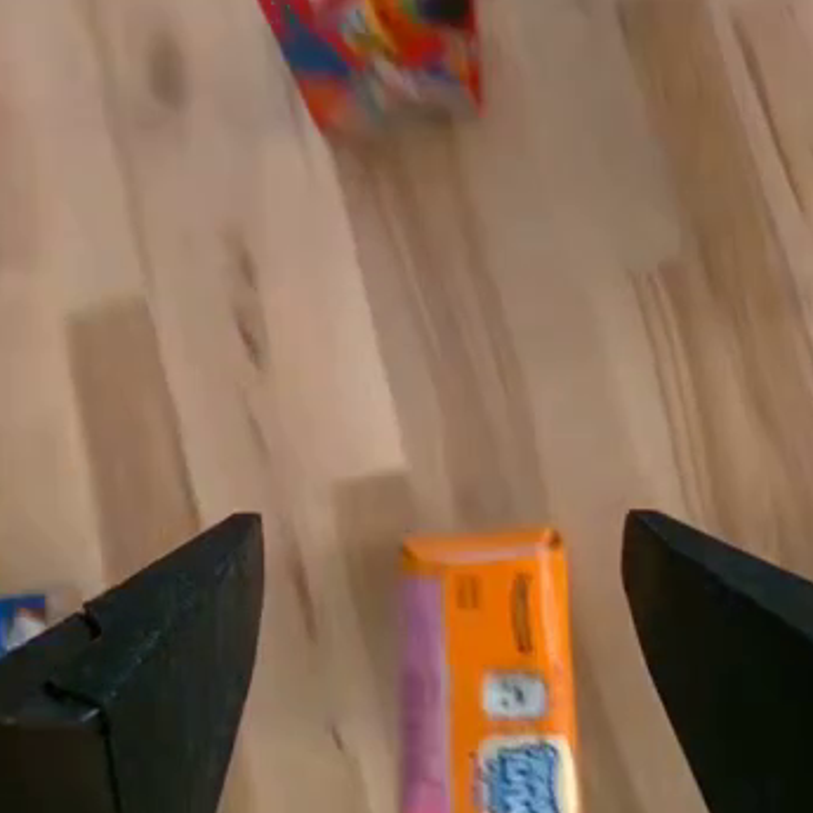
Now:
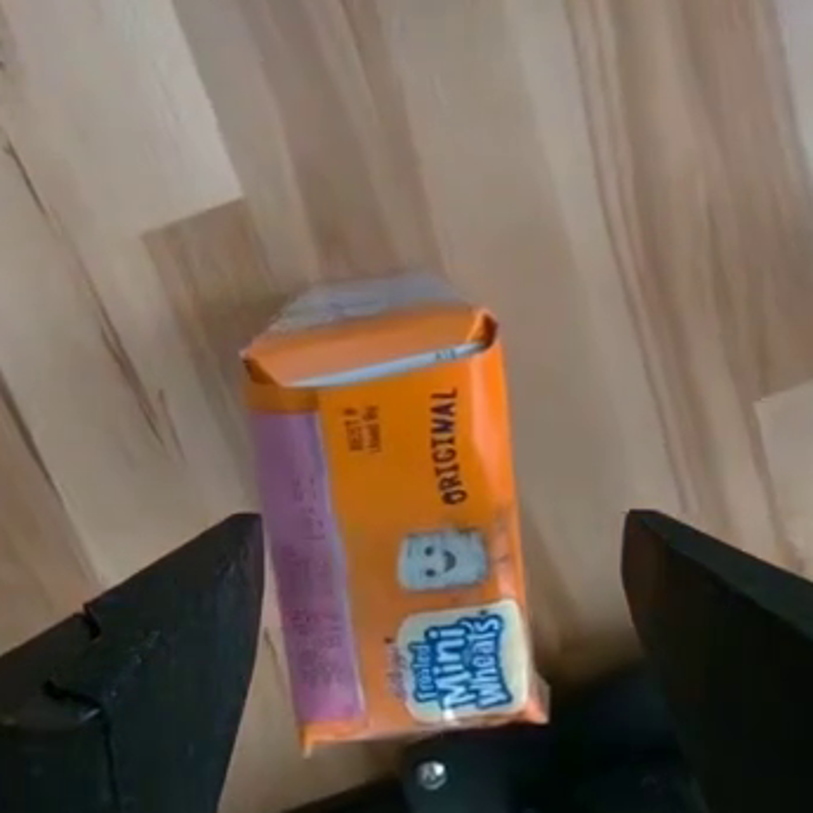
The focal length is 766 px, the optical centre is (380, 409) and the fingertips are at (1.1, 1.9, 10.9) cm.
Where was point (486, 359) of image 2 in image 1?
[553, 557]
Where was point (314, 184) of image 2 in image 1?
[460, 466]
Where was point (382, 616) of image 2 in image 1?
[470, 734]
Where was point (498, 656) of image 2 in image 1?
[553, 784]
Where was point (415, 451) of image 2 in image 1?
[502, 611]
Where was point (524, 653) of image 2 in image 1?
[574, 791]
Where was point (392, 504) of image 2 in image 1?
[483, 648]
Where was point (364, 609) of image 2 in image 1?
[457, 727]
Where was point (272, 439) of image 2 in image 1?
[410, 594]
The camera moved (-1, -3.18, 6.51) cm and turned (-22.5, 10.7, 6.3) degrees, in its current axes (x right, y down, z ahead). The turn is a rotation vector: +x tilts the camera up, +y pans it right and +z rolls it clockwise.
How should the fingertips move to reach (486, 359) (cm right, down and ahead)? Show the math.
Same point in image 1: (553, 557)
Lens distortion: small
Corrected for the turn = (553, 557) rotated by (22.5, -10.7, -6.3) degrees = (404, 240)
Shift in y = 240 - 359 = -119 px
Pixels from centre = 240 - 409 = -169 px
Depth = (focal length × move down - pixels from centre × move ahead) / shift = (766 × (-3.18) - (-169) × 6.51) / (-119) = (-2435.88 - (-1100.19)) / (-119) = -1335.69 / (-119) = 11.2 cm
Right of the camera = (x - centre x) × depth / focal length = (486 - 380) × 11.2 / 766 = 1.5 cm
Down from the camera = (y - centre y) × depth / focal length = (359 - 409) × 11.2 / 766 = -0.7 cm
Offset = (right, down, depth) - fingertips = (1.5, -0.7, 11.2) - (1.1, 1.9, 10.9) = (0.4, -2.6, 0.3) cm
If I closed now, would that point be between the fingertips? no
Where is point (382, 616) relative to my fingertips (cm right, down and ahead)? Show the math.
Same point in image 1: (470, 734)
Lens distortion: small
Corrected for the turn = (470, 734) rotated by (22.5, -10.7, -6.3) degrees = (340, 411)
Shift in y = 411 - 616 = -205 px
Pixels from centre = 411 - 409 = 2 px
Depth = (focal length × move down - pixels from centre × move ahead) / shift = (766 × (-3.18) - 2 × 6.51) / (-205) = (-2435.88 - 13.02) / (-205) = -2448.9 / (-205) = 11.9 cm
Right of the camera = (x - centre x) × depth / focal length = (382 - 380) × 11.9 / 766 = 0.0 cm
Down from the camera = (y - centre y) × depth / focal length = (616 - 409) × 11.9 / 766 = 3.2 cm
Offset = (right, down, depth) - fingertips = (0.0, 3.2, 11.9) - (1.1, 1.9, 10.9) = (-1.1, 1.3, 1.0) cm
If I closed now, would that point be between the fingertips? maybe
